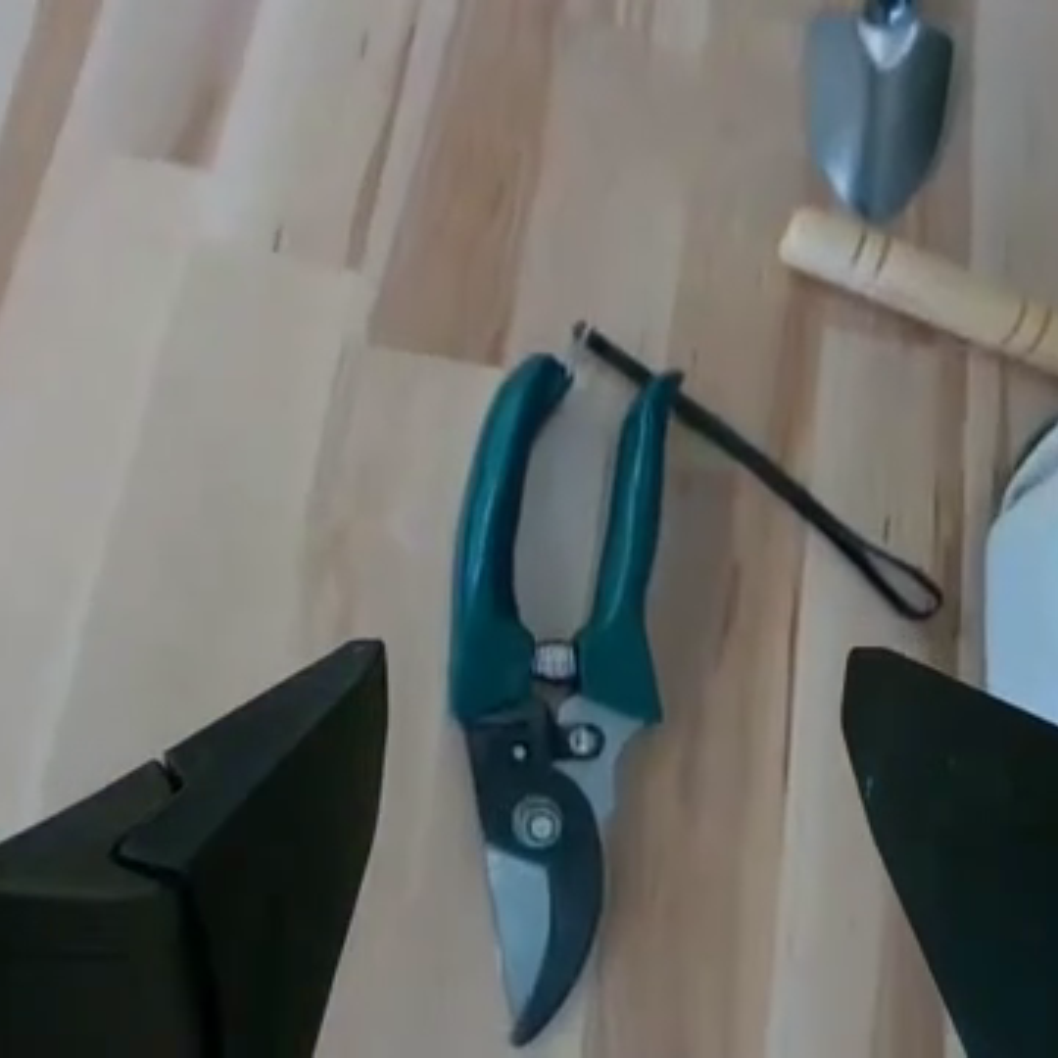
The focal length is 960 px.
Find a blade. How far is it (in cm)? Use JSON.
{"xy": [877, 69], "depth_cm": 29.7}
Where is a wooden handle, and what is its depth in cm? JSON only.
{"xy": [833, 248], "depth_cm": 26.7}
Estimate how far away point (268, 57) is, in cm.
28.2
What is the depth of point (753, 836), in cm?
23.7
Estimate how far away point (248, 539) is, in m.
0.244
